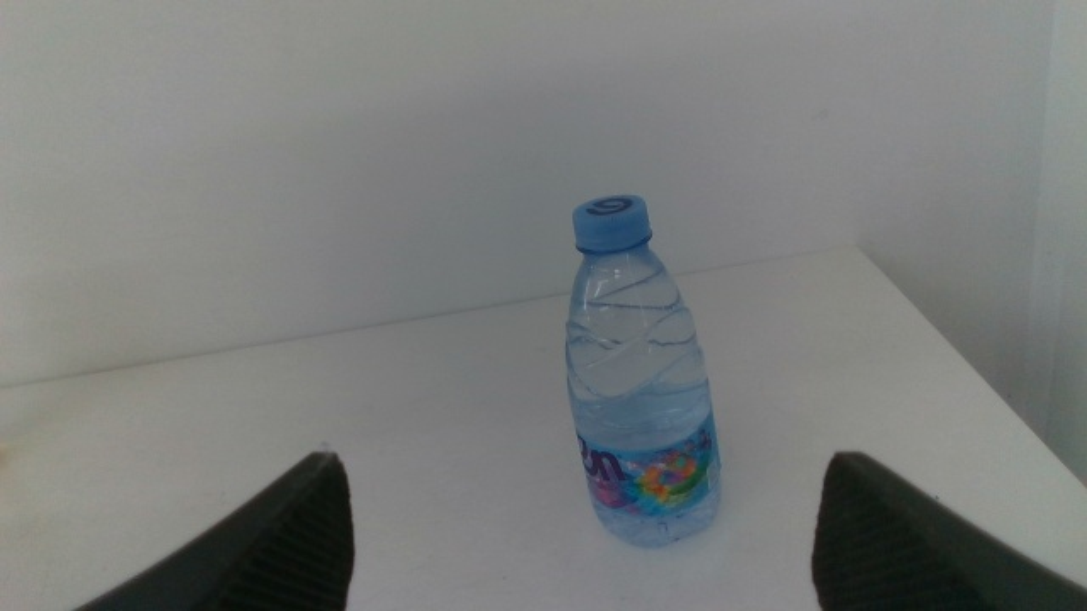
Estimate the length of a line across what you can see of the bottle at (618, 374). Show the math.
Actual span ≈ 6.1 cm
Edge pixels: (568, 384), (702, 358)
Span in the image = sqrt((702 - 568)^2 + (384 - 358)^2) = 136 px
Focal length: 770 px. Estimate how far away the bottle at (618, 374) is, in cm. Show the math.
Distance from the camera = focal length * actual span / span in the image = 770 * 6.1 / 136 = 34.5 cm
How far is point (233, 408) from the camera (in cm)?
58.2
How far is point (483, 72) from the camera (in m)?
0.584
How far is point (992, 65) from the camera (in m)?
0.571
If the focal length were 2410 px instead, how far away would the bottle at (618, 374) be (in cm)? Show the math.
Distance from the camera = focal length * actual span / span in the image = 2410 * 6.1 / 136 = 108.1 cm
